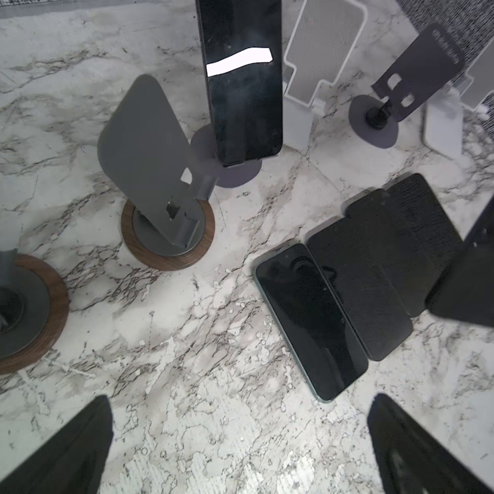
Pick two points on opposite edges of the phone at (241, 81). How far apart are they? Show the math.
True size ≈ 6.9 cm
Endpoints: (206, 82), (281, 81)
Size in the image = √((281 - 206)² + (82 - 81)²) = 75 px
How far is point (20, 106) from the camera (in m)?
0.284
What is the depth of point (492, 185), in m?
0.431
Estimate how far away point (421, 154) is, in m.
0.412
